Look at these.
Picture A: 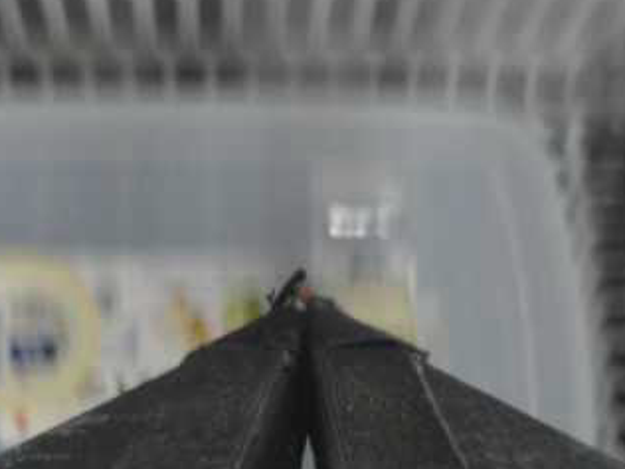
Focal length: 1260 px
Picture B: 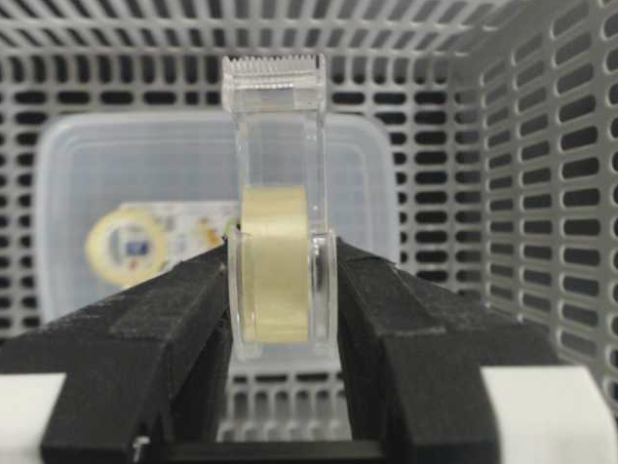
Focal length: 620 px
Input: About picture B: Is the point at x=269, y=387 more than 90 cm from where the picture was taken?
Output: no
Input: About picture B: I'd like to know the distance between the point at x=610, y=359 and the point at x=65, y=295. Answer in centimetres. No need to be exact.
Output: 30
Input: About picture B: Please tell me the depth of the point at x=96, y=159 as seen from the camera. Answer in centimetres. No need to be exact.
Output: 35
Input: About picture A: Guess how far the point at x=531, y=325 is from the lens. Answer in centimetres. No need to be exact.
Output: 35
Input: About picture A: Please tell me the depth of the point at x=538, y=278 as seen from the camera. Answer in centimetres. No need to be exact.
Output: 36
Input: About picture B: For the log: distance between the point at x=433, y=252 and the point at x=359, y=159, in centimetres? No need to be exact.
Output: 13
